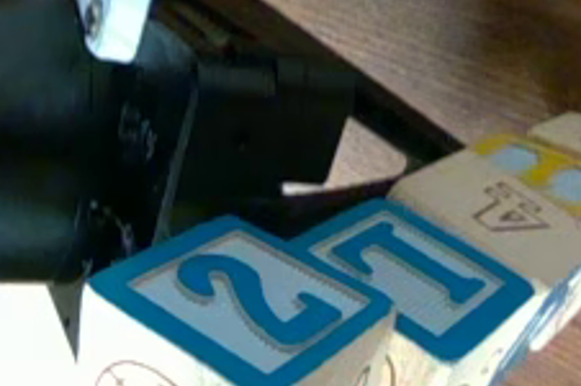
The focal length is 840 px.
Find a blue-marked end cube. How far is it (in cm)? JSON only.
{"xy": [235, 297], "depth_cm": 10.5}
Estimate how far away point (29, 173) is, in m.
0.14
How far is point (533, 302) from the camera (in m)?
0.13
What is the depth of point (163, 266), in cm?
10.9
